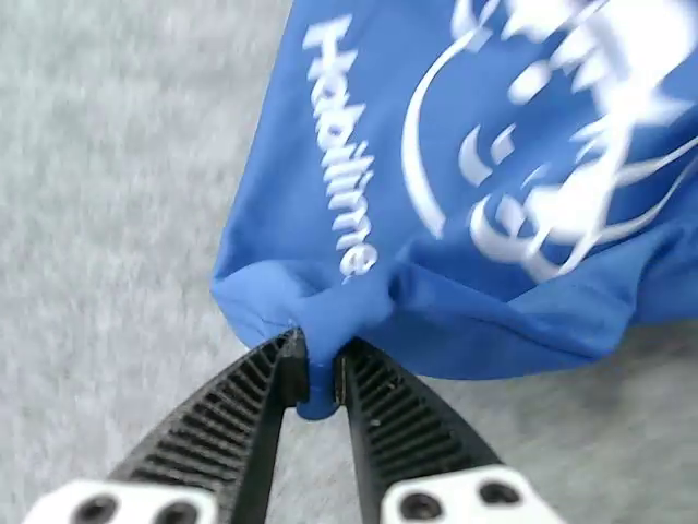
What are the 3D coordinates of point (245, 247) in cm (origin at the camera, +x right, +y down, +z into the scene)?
(-3.6, -0.3, 19.3)

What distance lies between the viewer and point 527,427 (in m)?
0.20

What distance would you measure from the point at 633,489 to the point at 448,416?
0.477ft

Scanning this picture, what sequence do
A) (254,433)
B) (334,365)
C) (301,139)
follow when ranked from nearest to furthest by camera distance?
(254,433), (334,365), (301,139)

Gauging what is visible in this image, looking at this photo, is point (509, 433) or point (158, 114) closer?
point (509, 433)

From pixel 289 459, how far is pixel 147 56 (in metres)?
0.20

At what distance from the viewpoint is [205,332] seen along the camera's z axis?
0.719ft

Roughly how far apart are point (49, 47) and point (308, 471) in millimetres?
239

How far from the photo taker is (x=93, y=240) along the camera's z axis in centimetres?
23.1

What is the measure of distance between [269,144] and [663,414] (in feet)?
0.61

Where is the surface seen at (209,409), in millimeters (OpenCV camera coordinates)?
(-25, 30, 97)

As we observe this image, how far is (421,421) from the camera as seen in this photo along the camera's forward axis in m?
0.09

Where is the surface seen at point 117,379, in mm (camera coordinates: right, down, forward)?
(-98, 55, 223)

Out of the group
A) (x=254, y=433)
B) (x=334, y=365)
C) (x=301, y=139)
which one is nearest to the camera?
(x=254, y=433)

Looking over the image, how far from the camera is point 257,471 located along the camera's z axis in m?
0.09

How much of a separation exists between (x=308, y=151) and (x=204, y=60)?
8.0 cm

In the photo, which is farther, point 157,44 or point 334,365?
point 157,44

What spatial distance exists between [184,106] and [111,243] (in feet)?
0.23

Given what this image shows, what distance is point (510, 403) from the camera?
198mm

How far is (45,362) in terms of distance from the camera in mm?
229

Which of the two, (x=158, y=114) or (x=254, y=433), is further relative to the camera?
(x=158, y=114)

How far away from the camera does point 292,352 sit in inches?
4.60

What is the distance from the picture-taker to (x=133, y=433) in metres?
0.22
